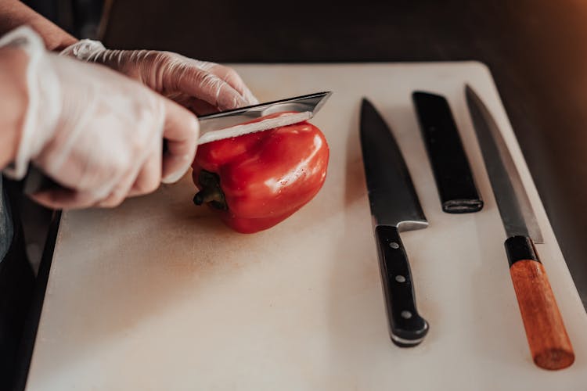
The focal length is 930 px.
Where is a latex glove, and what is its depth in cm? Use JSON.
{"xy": [173, 75], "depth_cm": 79.3}
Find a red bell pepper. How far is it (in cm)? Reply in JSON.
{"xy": [261, 174], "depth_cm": 75.4}
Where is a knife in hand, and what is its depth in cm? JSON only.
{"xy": [225, 127], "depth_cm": 72.6}
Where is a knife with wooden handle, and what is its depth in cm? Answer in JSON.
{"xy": [522, 245], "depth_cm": 75.0}
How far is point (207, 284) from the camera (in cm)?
75.2
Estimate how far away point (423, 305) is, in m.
0.742
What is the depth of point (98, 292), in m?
0.742
